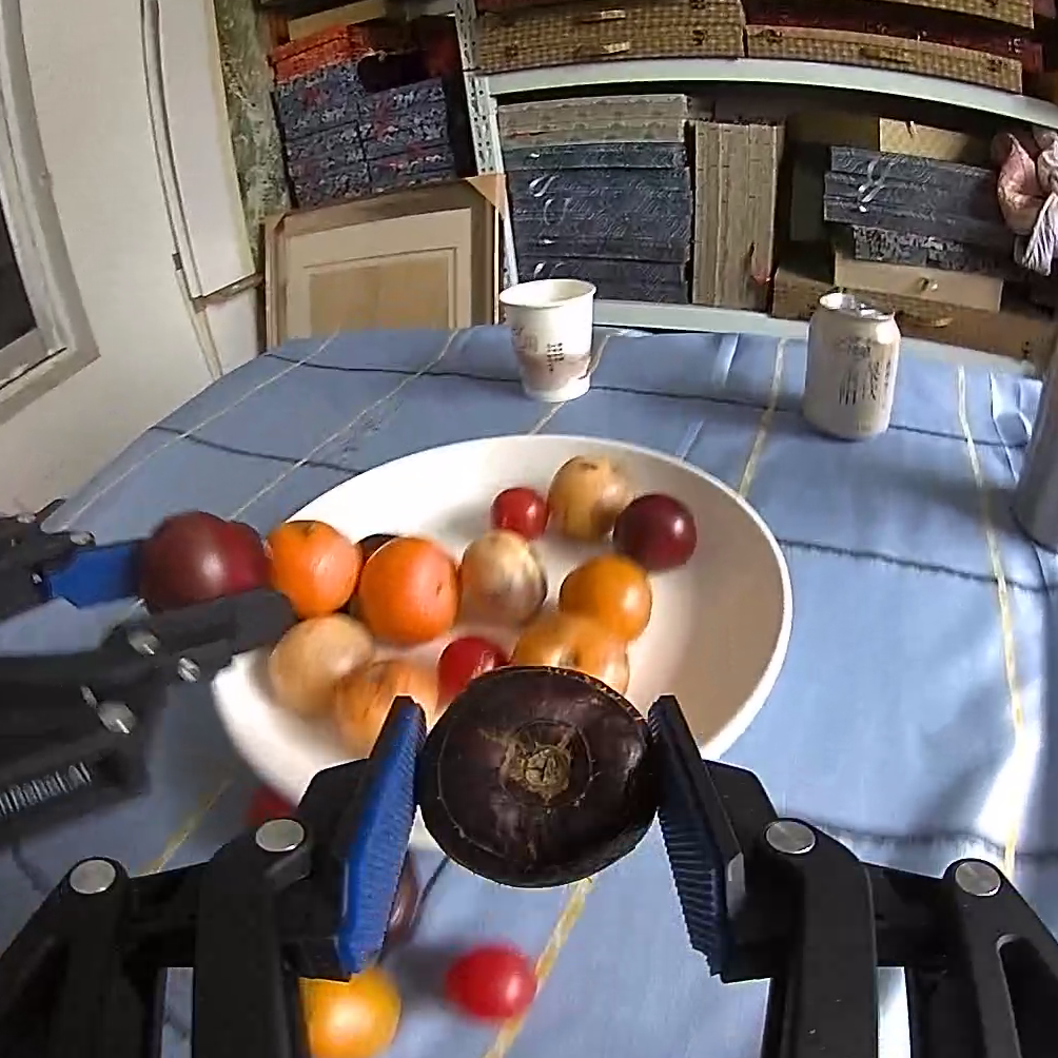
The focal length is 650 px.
**Question:** Give your best guess for how wide the cup at (552, 335) is. Report lengths in centimeters. Tell me briefly.
**Answer:** Measured across, the cup at (552, 335) comes to 6.2 cm.

